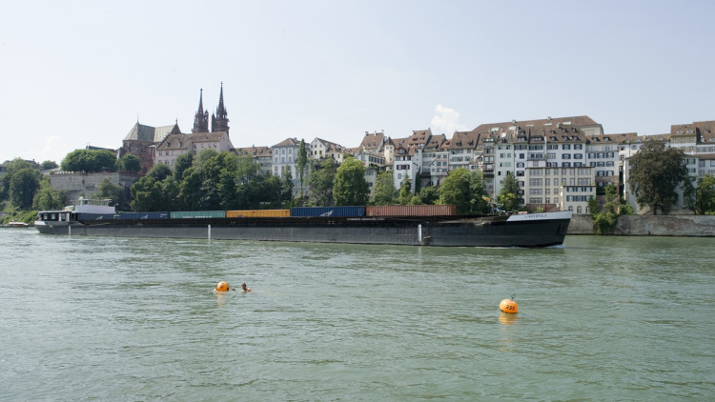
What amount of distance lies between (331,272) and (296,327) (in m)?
10.5

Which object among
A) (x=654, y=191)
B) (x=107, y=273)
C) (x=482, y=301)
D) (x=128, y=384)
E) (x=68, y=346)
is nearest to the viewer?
(x=128, y=384)

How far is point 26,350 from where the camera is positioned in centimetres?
1150

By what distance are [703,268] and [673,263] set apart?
2532 mm

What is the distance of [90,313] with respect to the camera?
15.1 metres

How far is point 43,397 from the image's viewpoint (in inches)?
344

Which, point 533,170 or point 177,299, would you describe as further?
point 533,170

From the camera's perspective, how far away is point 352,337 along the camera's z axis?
12.4 m

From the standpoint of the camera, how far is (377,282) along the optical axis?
20.8m

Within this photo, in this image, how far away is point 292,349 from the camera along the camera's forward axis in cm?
1144

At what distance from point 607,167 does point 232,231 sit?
60.8m

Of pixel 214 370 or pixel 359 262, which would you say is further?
pixel 359 262

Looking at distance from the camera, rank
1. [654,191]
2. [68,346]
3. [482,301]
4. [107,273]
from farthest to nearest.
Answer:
[654,191] → [107,273] → [482,301] → [68,346]

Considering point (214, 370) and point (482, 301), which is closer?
point (214, 370)

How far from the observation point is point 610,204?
68750 mm

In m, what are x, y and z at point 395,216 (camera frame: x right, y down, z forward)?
(3.29, 1.37, 43.19)

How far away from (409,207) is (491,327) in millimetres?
31038

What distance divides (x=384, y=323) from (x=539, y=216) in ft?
84.7

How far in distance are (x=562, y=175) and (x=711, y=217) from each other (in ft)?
65.7

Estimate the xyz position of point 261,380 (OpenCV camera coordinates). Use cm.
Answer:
(-185, 347, 955)

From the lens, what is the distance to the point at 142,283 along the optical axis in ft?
69.0

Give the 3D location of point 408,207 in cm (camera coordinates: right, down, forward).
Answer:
(455, 55, 4416)

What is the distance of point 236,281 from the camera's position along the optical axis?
69.8 ft
